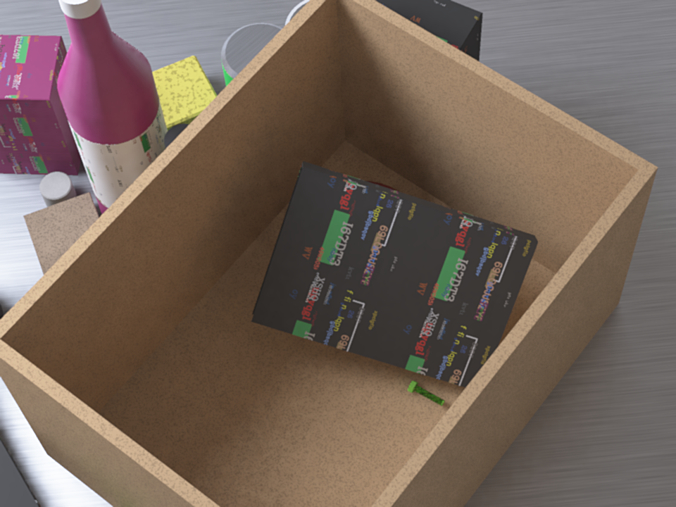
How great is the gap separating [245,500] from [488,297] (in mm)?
256

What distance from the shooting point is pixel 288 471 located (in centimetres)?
119.2

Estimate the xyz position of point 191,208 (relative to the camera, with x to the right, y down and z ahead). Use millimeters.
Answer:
(-116, -35, 1156)

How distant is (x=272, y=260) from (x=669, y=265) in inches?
14.03

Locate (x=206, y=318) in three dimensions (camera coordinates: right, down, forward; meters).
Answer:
(-0.113, 0.056, 1.262)

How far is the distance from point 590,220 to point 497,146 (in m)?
0.09

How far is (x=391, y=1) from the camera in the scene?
3.953ft

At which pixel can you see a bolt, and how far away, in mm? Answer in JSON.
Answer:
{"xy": [424, 393], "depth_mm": 1214}

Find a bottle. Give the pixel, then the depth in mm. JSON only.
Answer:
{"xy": [108, 102], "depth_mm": 1135}

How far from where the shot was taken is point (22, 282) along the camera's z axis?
4.232 ft

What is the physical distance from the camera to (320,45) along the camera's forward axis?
1188 mm

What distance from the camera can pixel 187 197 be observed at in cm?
114.0

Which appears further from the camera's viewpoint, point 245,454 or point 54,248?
point 54,248

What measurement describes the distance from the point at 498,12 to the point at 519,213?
0.880 feet

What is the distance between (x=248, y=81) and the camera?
111.7 centimetres

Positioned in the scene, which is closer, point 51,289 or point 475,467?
point 51,289

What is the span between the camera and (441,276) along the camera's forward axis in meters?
1.18

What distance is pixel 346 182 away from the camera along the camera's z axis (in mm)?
1151

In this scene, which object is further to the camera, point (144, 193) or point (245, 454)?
point (245, 454)
